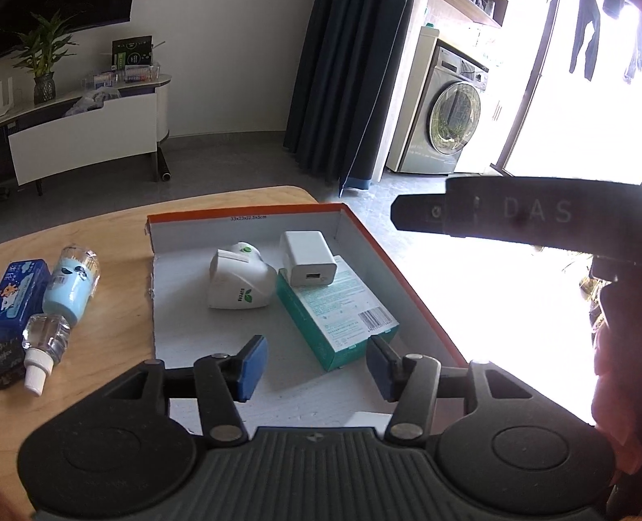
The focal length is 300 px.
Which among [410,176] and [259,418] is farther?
[410,176]

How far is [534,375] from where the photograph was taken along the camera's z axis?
2.729ft

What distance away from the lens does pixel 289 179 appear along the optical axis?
1.35m

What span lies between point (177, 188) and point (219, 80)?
2.075 ft

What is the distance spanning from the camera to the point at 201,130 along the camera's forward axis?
1424 millimetres

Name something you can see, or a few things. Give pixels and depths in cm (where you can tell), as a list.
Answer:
- white charger (308, 264): 24.8 cm
- pale blue bottle (72, 285): 19.8 cm
- small clear bottle (43, 343)
- tabletop (114, 226): 32.0 cm
- green carton (339, 308): 25.1 cm
- blue tin (16, 293)

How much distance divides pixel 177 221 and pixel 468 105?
190.6cm

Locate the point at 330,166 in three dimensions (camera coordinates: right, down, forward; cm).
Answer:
(4.2, -41.6, 130.7)

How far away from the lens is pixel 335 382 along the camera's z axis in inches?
9.10

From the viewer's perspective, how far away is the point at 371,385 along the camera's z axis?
23.4 cm

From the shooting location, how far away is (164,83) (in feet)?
3.03

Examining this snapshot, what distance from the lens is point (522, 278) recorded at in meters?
1.26

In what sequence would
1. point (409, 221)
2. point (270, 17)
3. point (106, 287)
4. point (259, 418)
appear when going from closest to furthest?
point (409, 221), point (259, 418), point (106, 287), point (270, 17)

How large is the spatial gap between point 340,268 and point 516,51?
2.73 metres

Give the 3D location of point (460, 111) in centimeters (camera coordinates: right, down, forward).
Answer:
(86.0, -92.5, 158.8)

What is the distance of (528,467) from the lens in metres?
0.04

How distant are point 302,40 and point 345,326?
63.90 inches

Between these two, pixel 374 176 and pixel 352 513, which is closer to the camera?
pixel 352 513
